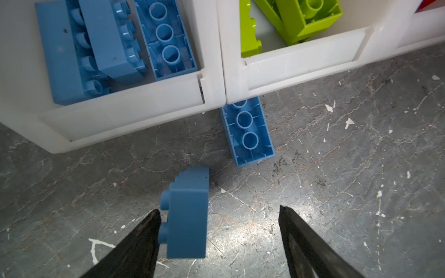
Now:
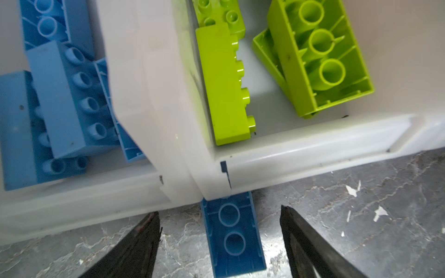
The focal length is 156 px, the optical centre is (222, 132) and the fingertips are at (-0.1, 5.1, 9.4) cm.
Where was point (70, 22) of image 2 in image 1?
out of view
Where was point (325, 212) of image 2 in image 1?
[311, 125]
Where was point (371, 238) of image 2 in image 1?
[344, 141]
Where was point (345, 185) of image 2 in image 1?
[325, 104]
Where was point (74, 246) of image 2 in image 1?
[106, 172]
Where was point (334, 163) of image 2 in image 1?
[318, 70]
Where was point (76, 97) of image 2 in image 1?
[117, 21]
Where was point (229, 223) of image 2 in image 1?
[245, 125]
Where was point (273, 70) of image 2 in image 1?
[269, 11]
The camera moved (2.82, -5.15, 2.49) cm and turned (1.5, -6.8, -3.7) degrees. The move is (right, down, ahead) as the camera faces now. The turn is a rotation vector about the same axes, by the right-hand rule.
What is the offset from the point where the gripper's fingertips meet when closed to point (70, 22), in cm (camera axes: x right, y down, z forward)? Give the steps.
In image 1: out of view, so can't triangulate
Depth by eye ≈ 10.3 cm
Right of the camera ≈ -10.1 cm
Down from the camera ≈ -6.8 cm
Offset = (right, down, depth) − fingertips = (-10.1, -6.8, 10.3) − (-0.1, 5.1, 9.4) = (-10.0, -11.9, 0.9) cm
If I closed now, would that point be between the fingertips? no
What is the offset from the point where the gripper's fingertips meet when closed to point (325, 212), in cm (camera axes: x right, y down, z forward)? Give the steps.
In image 1: (311, 125)
Lens distortion: small
Corrected for the turn = (311, 125) rotated by (-1.5, 6.8, 3.7) degrees = (338, 136)
Shift in y = 136 − 212 = -76 px
Pixels from centre = 136 − 132 = 4 px
Depth = (focal length × move down − pixels from centre × move ahead) ÷ shift = (156 × (-5.15) − 4 × 2.49) ÷ (-76) = (-803.4 − 9.96) ÷ (-76) = -813.36 ÷ (-76) = 10.7 cm
Right of the camera ≈ 7.1 cm
Down from the camera ≈ 5.2 cm
Offset = (right, down, depth) − fingertips = (7.1, 5.2, 10.7) − (-0.1, 5.1, 9.4) = (7.2, 0.1, 1.3) cm
If I closed now, would that point be between the fingertips? no
